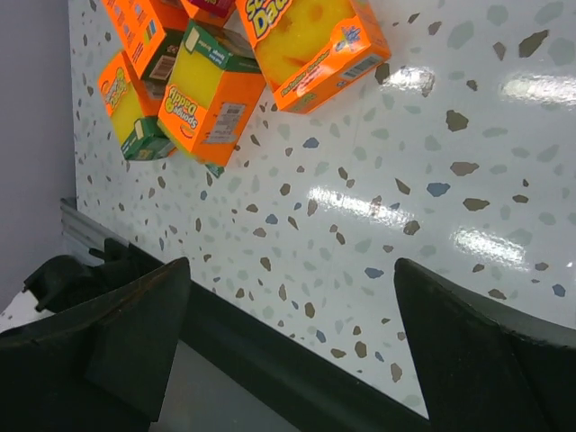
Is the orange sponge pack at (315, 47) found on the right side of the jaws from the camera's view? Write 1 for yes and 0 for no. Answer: 1
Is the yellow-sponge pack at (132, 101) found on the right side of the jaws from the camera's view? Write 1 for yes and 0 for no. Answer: 0
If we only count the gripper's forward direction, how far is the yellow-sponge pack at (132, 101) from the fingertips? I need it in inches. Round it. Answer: 12 in
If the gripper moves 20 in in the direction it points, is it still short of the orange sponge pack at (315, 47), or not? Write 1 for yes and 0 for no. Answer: 0
